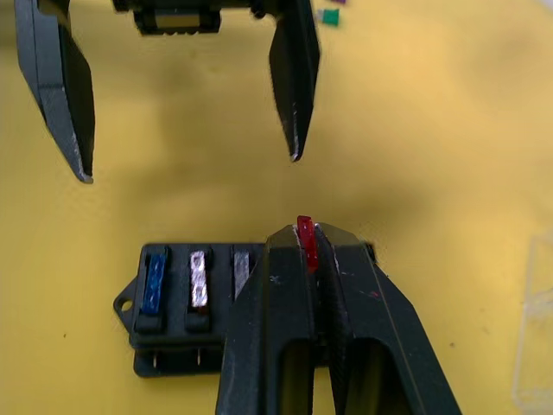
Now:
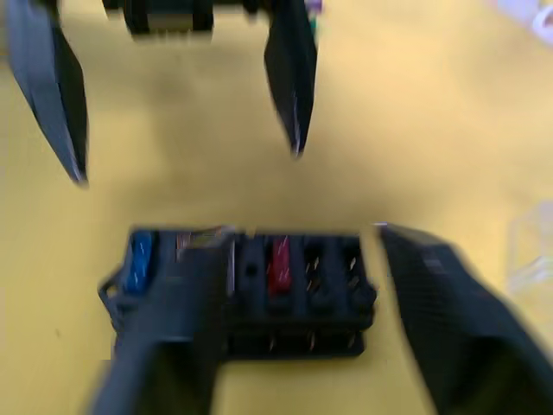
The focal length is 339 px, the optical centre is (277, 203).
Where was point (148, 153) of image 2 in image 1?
[151, 142]
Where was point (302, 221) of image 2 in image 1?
hidden
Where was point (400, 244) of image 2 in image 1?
on the gripper
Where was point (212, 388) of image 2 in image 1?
on the gripper
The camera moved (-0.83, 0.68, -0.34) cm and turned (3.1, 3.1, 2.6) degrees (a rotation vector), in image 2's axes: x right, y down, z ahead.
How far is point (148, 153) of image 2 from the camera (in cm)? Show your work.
In image 1: (151, 142)
Lens distortion: small
Without the rotation = (151, 142) rotated by (-3.1, -3.1, -2.6) degrees = (128, 166)
Disparity in x = 128 - 148 = -20 px
Pixels from centre = 128 - 277 = -149 px
Depth = (focal length * move right - pixels from centre * move ahead) / disparity = (339 * (-0.83) - (-149) * (-0.34)) / (-20) = (-281.37 - 50.66) / (-20) = -332.03 / (-20) = 16.6 cm
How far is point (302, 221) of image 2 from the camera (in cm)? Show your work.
In image 1: hidden, so can't triangulate
Depth by eye: about 16.6 cm
